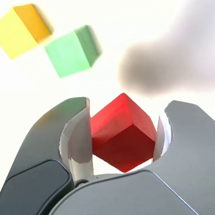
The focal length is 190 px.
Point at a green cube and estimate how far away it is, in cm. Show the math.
Position in the image: (72, 51)
Opposite edges: (65, 35), (83, 70)
Size in pixels = sqrt((83 - 65)^2 + (70 - 35)^2) = 39 px
True size: about 3.8 cm
Distance = focal length * true size / size in pixels = 190 * 3.8 / 39 = 18.5 cm
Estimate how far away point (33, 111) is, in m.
0.296
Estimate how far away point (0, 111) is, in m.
0.313
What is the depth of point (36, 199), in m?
0.062
